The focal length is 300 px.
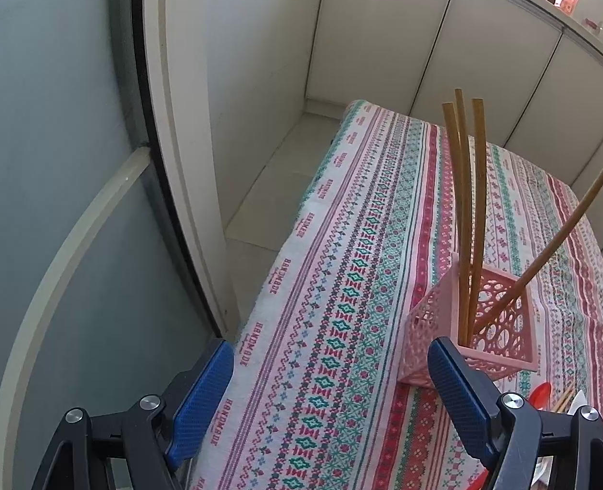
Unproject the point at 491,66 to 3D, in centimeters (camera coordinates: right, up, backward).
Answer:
(62.1, 62.6, -71.9)

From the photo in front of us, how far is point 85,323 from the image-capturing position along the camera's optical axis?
172 millimetres

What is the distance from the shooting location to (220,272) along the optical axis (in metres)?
0.40

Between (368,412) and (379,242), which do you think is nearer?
(368,412)

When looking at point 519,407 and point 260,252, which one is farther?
point 260,252

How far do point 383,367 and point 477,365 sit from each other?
3.78 inches

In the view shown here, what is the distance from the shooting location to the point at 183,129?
0.21 metres

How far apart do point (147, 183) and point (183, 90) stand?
7.9 centimetres

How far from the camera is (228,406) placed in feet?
0.68

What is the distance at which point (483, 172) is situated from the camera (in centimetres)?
15.7

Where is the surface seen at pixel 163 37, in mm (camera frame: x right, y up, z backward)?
(-93, 134, -142)

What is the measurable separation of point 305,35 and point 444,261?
85.4cm

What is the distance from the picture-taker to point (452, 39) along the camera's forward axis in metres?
0.71

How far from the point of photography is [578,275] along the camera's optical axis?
0.34 meters

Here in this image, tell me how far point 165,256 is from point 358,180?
0.26m

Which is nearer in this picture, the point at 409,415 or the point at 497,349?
the point at 497,349

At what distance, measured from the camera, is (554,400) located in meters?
0.21

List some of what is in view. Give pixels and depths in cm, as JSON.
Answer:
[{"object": "pink basket", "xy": [475, 333], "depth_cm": 20.6}, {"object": "striped tablecloth", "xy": [330, 333], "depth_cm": 25.4}, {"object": "spare utensils", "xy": [541, 394], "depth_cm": 20.9}]
